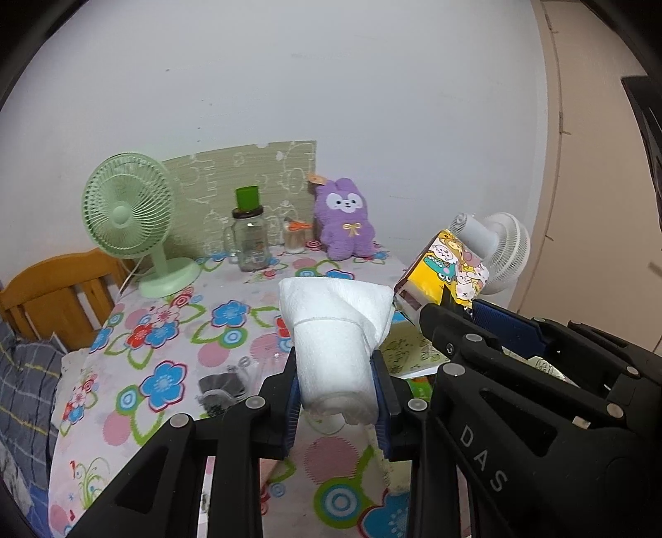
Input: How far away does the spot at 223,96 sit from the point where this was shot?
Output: 44.3 centimeters.
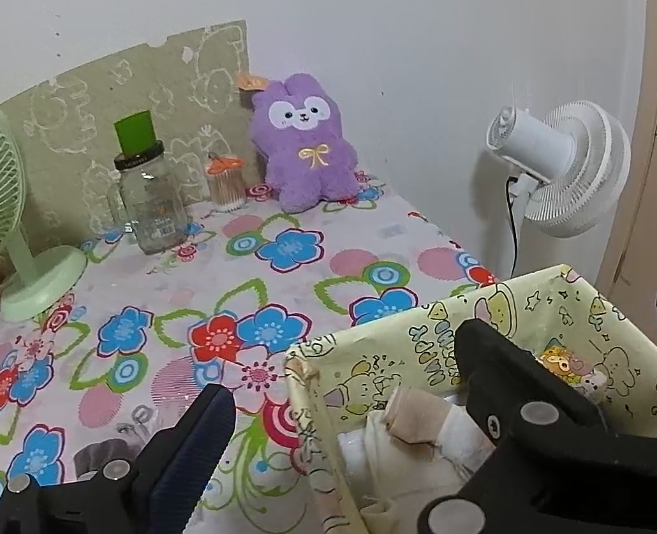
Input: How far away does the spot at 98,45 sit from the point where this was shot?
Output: 45.1 centimeters.
